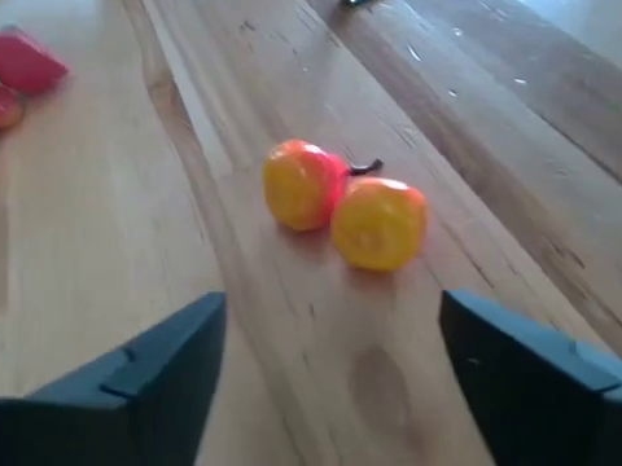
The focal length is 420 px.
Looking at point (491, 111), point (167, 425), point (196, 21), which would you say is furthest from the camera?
point (196, 21)

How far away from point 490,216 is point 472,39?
0.10m

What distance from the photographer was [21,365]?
0.14m

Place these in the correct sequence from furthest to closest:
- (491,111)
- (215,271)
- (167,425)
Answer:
(491,111) > (215,271) > (167,425)

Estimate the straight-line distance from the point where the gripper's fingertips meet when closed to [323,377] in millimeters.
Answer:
32

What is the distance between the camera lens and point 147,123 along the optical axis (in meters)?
0.21

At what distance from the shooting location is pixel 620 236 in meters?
0.14

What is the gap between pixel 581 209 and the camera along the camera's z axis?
0.14 m

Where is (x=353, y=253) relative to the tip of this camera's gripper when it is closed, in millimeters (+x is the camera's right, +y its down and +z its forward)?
(5, -12, 26)

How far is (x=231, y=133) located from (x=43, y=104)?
0.12m

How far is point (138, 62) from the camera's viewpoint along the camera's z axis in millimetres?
237

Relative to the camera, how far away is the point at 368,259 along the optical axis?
5.29 inches

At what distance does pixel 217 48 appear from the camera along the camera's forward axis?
23.2cm

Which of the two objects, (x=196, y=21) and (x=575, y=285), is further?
(x=196, y=21)

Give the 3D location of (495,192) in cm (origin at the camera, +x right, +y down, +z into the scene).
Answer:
(6.7, -1.5, 15.4)

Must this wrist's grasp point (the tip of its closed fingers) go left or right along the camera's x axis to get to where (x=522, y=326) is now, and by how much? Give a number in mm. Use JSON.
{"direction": "right", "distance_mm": 34}

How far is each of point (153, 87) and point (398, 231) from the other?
164mm

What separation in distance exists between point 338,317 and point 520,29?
0.545 ft

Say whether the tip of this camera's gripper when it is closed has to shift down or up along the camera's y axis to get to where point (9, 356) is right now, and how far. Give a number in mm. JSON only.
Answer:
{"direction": "down", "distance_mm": 26}

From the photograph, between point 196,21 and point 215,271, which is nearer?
point 215,271

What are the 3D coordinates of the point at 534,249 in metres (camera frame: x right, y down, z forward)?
(0.074, 0.005, 0.140)

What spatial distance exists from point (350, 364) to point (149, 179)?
0.12 metres

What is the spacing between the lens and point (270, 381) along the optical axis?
13.0 cm

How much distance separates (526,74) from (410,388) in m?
0.14

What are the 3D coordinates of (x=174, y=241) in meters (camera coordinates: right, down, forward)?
(-0.054, 0.003, 0.165)

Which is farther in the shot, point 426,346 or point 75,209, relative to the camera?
point 75,209

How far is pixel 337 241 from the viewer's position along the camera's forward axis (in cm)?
13.7
